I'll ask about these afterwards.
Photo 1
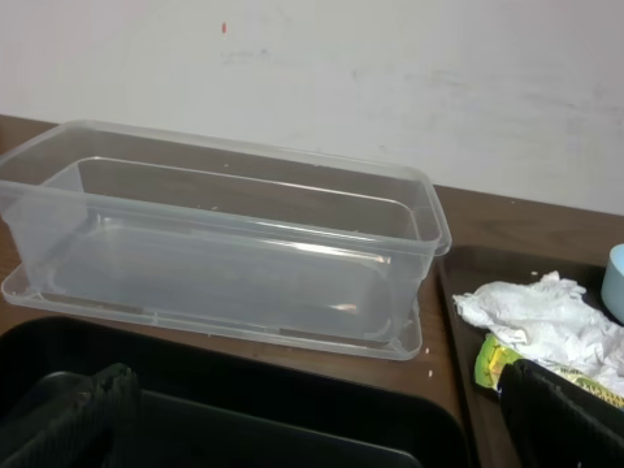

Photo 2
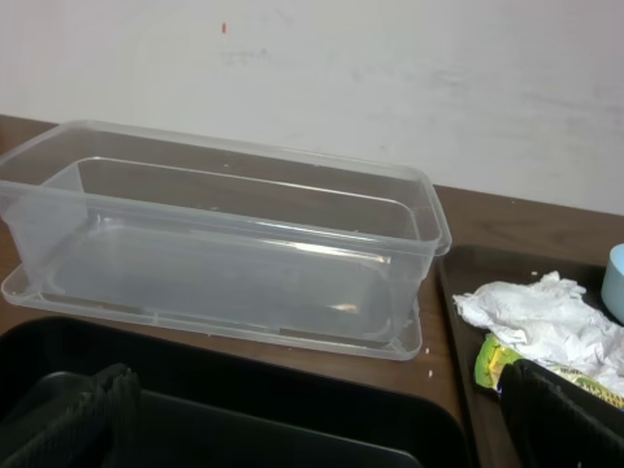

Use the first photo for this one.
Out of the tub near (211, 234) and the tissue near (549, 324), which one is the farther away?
The tissue.
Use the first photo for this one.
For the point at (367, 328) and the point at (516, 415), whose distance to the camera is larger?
The point at (367, 328).
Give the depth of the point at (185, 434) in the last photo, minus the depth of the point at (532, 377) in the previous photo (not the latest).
17.3 centimetres.
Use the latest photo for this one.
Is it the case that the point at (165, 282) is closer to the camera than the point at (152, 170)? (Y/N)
Y.
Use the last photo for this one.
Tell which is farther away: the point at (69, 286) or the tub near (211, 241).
The point at (69, 286).
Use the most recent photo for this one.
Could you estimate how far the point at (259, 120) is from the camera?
59.2 centimetres.
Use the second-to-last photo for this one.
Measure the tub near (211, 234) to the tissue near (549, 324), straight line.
28.8 centimetres.
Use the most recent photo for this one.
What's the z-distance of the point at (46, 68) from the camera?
58.5 centimetres.
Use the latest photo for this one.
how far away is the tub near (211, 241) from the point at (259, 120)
34.4 centimetres.
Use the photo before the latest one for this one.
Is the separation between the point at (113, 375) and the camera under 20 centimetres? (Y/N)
Y.
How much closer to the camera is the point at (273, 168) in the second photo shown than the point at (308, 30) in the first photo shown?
13.8 centimetres.
